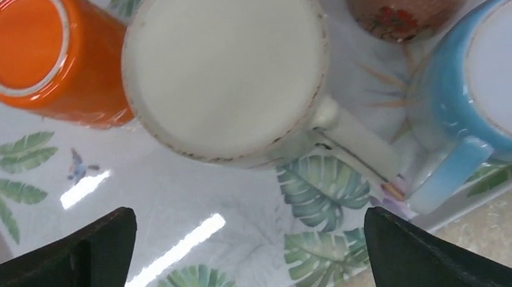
For someone opposite the camera, to bring the orange mug closer to the handle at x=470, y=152, should I say move it to your left or right?
left
If x runs from the photo's left edge rightward, is the handle's x minus the orange mug's x negative?
no
If a gradient fades the image to black at its bottom edge, which of the orange mug or the handle would be dimmed more?
the handle
